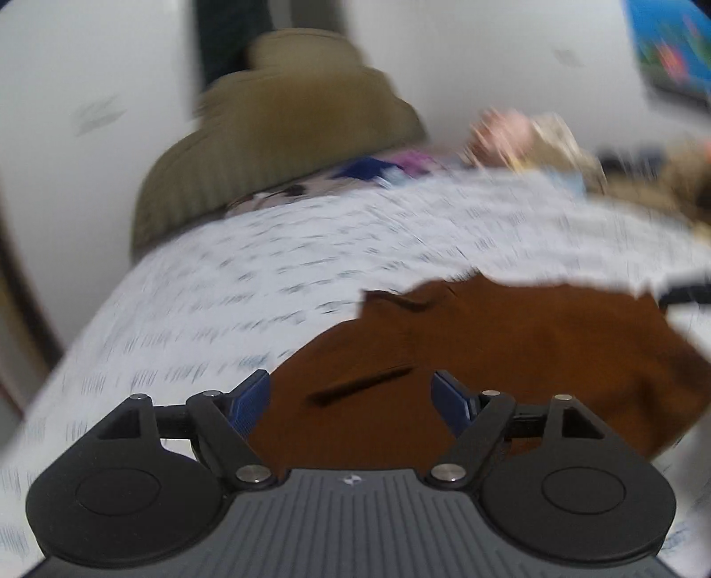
The picture puts the small brown garment @ (511, 347) at a depth of 11.2 inches.
The distance from the white patterned bedsheet @ (267, 276) to point (496, 132) is 42.4 inches.
With point (223, 285) set to zero depth, point (473, 155) sits at 30.7 inches.
The white patterned bedsheet @ (267, 276) is at a depth of 19.2 inches.
Seen from the camera, point (196, 99) lies at a depth of 41.7 inches.
Point (496, 132) appears at a camera distance of 42.4 inches.
Measured from the camera, the farther of point (312, 308) and point (331, 355) is point (312, 308).
Looking through the camera, point (457, 203) is about 26.2 inches away.
